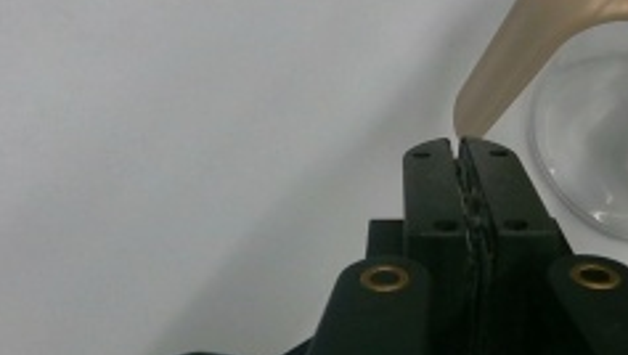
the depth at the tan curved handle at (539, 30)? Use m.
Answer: ~0.12 m
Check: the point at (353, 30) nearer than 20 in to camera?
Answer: yep
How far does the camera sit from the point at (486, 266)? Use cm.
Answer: ~8 cm
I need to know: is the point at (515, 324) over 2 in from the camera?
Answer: yep
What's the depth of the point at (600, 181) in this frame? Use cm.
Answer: ~19 cm
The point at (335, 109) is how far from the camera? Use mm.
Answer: ~195 mm
